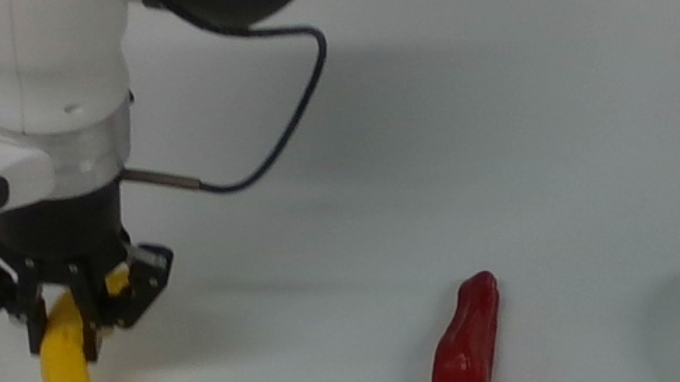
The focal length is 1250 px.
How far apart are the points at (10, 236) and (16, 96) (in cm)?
11.3
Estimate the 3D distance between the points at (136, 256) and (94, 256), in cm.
2.5
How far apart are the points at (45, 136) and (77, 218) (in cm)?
7.3
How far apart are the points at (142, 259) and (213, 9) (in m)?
0.164
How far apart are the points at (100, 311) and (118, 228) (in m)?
0.069
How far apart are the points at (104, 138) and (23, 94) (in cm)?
5.3
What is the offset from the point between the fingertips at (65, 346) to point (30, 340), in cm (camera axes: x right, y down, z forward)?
-1.7, -0.4, -2.0
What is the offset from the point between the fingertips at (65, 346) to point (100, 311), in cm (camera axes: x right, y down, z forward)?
3.6, -2.3, -4.8
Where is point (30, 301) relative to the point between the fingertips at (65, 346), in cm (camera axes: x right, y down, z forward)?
-0.4, -2.9, -6.1
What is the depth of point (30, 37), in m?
0.582
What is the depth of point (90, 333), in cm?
80.3
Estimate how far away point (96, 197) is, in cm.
69.1
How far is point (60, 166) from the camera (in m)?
0.649
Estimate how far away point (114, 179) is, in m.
0.713
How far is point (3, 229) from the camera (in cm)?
70.1
